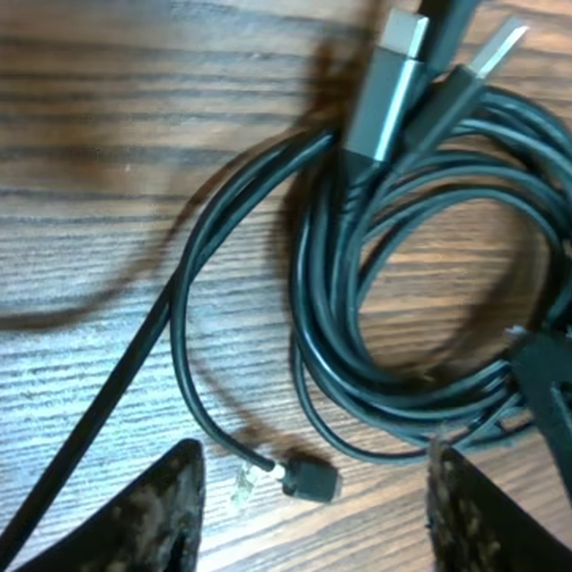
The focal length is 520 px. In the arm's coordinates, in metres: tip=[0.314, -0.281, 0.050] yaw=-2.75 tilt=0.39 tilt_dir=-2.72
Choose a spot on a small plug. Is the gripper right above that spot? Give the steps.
Small plug: at (310, 482)
Spot straight below the gripper: (241, 322)
Offset right in the image: about 0.019 m
Offset up in the image: about -0.063 m
Image right, in the arm's axes = (cos(yaw), sin(yaw)) = (cos(-2.75), sin(-2.75)) = (-0.924, -0.382)
Image up, in the arm's axes = (-sin(yaw), cos(yaw)) = (0.382, -0.924)
Move = offset right * image right + offset up * image up = 0.019 * (-0.924, -0.382) + (-0.063) * (0.382, -0.924) = (-0.042, 0.051) m
New position = tip + move = (0.314, -0.281) + (-0.042, 0.051) = (0.272, -0.230) m
Length of the move = sqrt((-0.042)^2 + 0.051^2) = 0.066 m
Lined up (within 0.02 m)? 0.066 >= 0.02, so no
